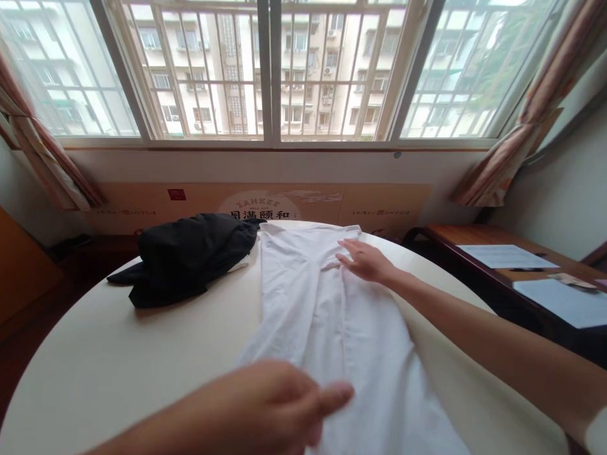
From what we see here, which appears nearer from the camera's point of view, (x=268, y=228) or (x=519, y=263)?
(x=268, y=228)

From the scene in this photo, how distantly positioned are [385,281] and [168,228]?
17.64 inches

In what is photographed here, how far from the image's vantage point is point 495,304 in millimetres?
1092

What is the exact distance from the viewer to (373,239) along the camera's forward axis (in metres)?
0.695

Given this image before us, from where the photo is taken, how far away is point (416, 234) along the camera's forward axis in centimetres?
154.0

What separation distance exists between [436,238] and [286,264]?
1155 mm

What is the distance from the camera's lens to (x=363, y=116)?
1.641 metres

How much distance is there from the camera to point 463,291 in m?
0.479

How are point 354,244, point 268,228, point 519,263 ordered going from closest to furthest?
point 354,244 → point 268,228 → point 519,263

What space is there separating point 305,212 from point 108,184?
135.1 cm

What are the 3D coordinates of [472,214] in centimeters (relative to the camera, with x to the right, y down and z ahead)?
(115.8, -11.7, 158.5)

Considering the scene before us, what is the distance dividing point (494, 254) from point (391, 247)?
2.667 ft

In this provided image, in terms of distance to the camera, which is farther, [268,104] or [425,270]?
[268,104]

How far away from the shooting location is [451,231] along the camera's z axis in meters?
1.432

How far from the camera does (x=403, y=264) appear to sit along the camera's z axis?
0.581 meters

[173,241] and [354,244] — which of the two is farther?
[354,244]

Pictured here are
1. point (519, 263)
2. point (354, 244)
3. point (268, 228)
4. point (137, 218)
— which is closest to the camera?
point (354, 244)

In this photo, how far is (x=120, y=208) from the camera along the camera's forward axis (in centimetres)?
130.8

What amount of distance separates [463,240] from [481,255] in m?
0.183

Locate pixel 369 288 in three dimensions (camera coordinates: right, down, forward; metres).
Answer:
(0.132, 0.166, 0.447)

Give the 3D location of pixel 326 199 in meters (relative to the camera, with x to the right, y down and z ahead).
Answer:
(0.151, -0.262, 1.474)

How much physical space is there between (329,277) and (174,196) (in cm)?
134.5

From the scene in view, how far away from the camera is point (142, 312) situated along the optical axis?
34.9cm
